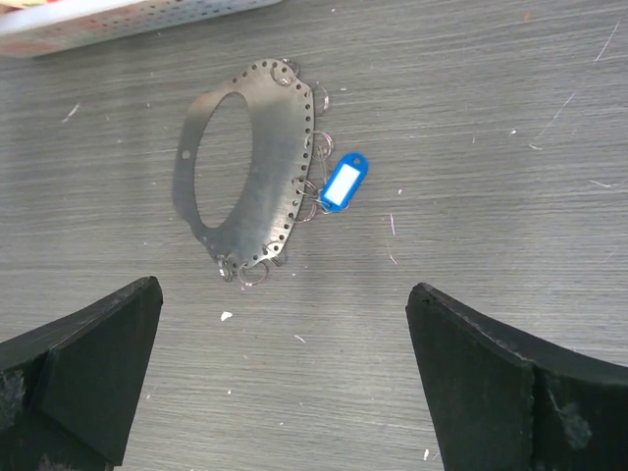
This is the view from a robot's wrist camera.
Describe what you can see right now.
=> A flat grey metal plate with a large oval opening and small holes along its edge lies on a worn, scratched grey surface. Thin wire rings are attached around its edge, with a blue tag beside them. Two dark gripper fingers come in from the bottom corners, and part of a pale container shows at the top left.
Check whether the distance from the camera to the spot seen at <343, 183> is below 10 cm.
=> no
Give me the depth of the spot at <355, 26>.
=> 33.0 cm
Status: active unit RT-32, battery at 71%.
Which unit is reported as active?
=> RT-32.
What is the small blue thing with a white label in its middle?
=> A plastic key tag.
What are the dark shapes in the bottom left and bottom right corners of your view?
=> My gripper's fingers.
